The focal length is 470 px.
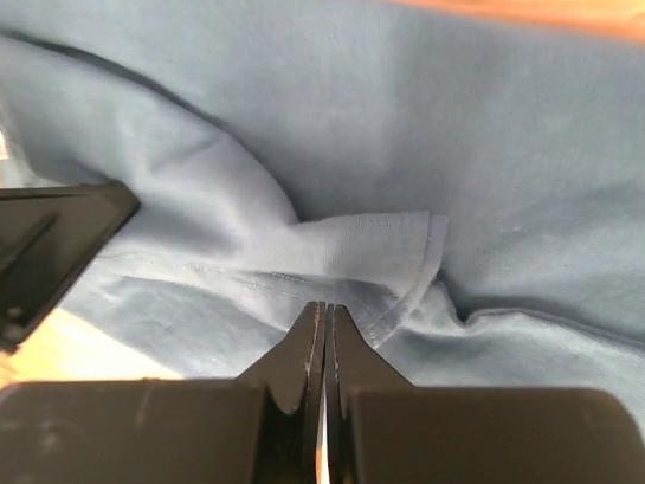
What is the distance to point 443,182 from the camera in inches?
5.84

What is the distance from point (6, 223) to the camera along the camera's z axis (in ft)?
0.62

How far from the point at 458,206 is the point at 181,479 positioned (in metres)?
0.13

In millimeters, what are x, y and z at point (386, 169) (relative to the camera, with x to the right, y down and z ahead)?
(21, -24, 156)

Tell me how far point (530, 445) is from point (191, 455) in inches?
0.99

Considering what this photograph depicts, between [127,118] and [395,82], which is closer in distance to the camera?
[395,82]

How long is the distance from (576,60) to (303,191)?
9.7 cm

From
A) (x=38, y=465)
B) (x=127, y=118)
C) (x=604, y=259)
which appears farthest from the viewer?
(x=127, y=118)

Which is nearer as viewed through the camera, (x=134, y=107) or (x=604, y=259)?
(x=604, y=259)

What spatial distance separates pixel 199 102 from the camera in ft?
0.58

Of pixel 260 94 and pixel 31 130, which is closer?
pixel 260 94

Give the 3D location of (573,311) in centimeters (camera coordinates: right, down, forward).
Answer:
(8.1, 2.2, 14.6)

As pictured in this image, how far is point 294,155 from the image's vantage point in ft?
0.56

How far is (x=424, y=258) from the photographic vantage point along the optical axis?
0.514 feet

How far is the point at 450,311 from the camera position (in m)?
0.16

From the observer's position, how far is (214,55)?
0.17m

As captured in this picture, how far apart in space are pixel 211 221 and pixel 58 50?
9.8cm

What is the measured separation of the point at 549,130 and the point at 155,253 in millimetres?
166

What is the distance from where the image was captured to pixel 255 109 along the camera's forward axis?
0.17 m

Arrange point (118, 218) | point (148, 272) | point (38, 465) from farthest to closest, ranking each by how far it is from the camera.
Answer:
point (148, 272), point (118, 218), point (38, 465)

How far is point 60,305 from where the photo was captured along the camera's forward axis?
1.003ft

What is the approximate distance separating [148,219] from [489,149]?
147 mm

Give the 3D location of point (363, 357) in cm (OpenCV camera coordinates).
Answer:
(0.9, 2.4, 9.5)
